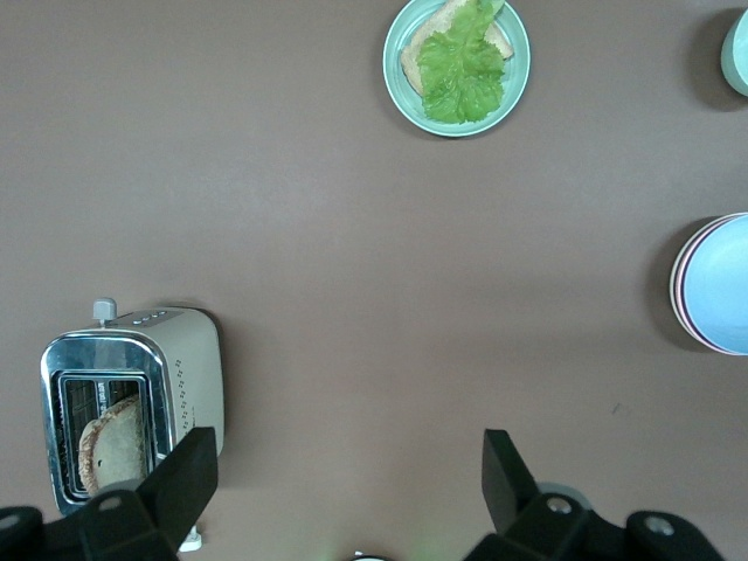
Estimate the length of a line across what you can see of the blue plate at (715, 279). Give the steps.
True size ~ 16.0 cm
Opposite edges: (715, 228), (715, 345)
Apparent size = 345 - 228 = 117 px
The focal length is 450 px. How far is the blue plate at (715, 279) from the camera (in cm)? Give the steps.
Depth = focal length * true size / apparent size = 450 * 16.0 / 117 = 61.5 cm
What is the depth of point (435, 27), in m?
0.603
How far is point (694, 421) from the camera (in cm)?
68.6
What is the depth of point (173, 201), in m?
0.664
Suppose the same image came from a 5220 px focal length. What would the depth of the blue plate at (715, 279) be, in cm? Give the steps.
Depth = focal length * true size / apparent size = 5220 * 16.0 / 117 = 713.8 cm
